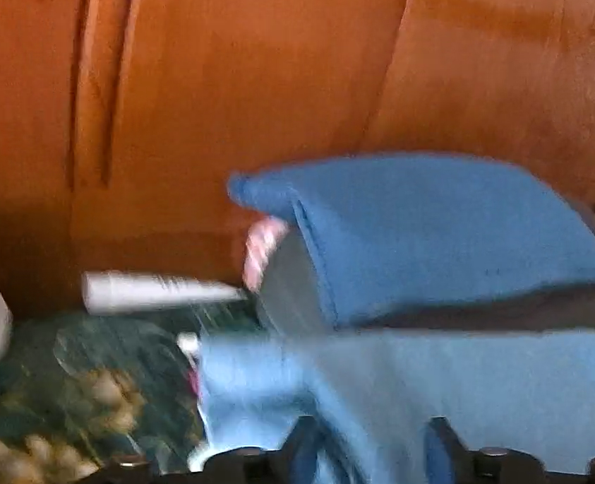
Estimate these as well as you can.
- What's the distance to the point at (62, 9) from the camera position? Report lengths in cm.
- 32.5 centimeters
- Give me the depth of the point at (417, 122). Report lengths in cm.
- 54.7 centimeters
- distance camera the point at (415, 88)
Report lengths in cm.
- 52.4 centimeters
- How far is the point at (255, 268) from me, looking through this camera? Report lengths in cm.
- 50.8 centimeters
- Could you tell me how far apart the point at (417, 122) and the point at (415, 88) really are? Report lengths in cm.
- 4.0 centimeters
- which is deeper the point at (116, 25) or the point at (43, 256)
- the point at (43, 256)
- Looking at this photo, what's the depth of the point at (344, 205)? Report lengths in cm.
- 39.9 centimeters
